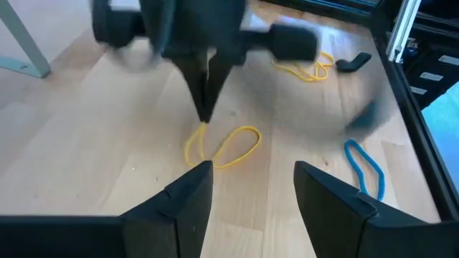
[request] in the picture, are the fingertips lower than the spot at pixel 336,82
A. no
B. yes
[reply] B.
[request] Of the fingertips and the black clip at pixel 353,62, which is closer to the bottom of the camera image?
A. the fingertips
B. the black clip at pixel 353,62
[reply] A.
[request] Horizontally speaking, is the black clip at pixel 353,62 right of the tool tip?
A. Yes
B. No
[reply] A.
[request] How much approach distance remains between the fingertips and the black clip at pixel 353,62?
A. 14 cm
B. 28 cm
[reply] B.
